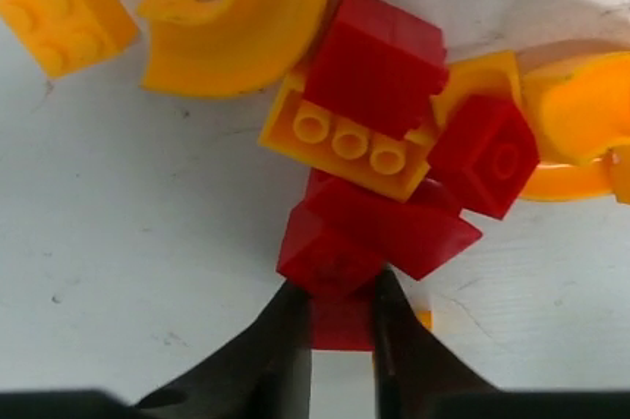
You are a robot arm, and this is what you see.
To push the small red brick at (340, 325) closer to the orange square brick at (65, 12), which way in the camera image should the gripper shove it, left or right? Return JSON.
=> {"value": "left"}
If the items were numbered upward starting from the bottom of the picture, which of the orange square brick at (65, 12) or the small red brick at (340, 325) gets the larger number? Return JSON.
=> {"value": "the orange square brick"}
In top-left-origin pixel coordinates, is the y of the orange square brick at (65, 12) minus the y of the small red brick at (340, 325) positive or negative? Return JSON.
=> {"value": "negative"}
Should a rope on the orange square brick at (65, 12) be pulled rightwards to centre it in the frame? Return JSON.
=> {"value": "yes"}
